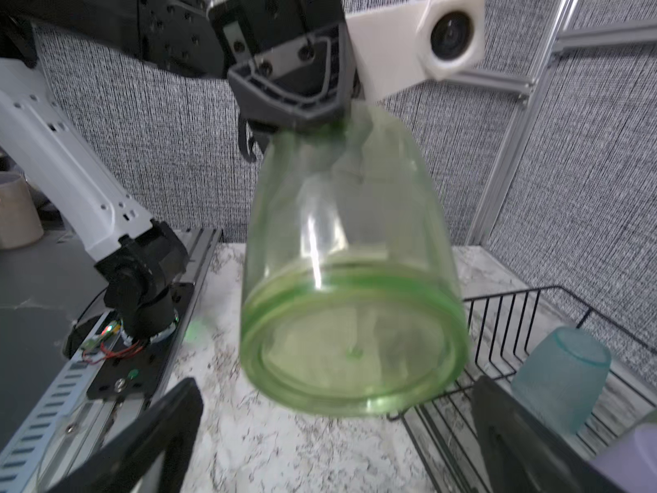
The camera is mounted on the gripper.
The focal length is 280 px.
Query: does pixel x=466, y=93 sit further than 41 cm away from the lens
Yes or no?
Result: yes
